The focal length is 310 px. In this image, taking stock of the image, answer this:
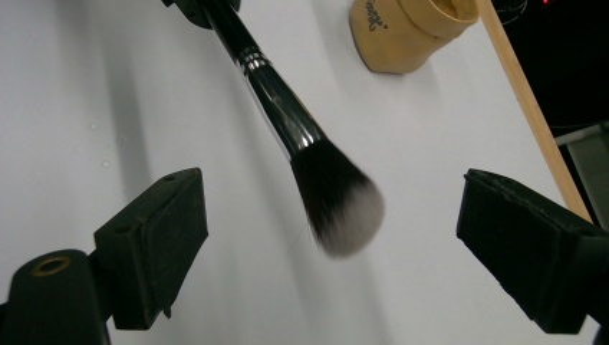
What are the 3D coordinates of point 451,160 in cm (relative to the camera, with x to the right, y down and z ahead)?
(13.9, -1.2, 29.4)

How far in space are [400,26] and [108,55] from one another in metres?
0.200

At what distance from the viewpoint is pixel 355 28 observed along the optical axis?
272 mm

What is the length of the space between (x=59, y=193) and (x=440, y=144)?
0.288 m

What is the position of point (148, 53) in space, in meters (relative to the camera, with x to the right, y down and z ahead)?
(-0.097, -0.074, 0.194)

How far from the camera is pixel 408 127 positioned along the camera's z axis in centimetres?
28.0

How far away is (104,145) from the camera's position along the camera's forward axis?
16.9cm

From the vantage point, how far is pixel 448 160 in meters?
0.292

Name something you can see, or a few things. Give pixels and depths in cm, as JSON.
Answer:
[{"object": "tan cup", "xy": [408, 29], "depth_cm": 23.4}]

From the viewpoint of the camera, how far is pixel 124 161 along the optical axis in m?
0.171

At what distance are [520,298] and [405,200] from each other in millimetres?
181

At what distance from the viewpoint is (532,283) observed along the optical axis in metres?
0.072

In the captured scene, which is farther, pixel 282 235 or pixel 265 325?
pixel 282 235

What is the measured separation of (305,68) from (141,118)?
0.416ft

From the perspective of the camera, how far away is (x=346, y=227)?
0.098 m

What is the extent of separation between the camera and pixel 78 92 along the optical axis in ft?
0.559

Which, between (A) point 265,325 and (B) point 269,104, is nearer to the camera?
(B) point 269,104

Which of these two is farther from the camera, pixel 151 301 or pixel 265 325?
pixel 265 325
